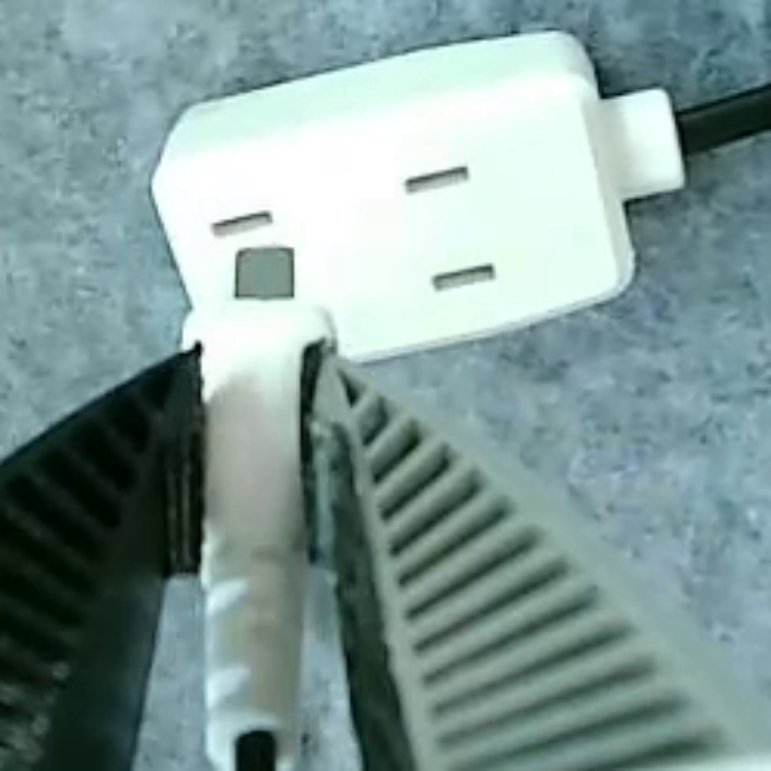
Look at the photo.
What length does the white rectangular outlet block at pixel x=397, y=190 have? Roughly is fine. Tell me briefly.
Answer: Around 57mm long.
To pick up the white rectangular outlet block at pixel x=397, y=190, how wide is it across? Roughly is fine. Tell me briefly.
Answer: About 33mm, judging by the image.
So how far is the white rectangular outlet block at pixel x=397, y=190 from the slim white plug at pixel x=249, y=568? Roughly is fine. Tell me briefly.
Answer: My estimate is 43mm.
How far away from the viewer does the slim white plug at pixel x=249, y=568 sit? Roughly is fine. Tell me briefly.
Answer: It's about 130mm away.
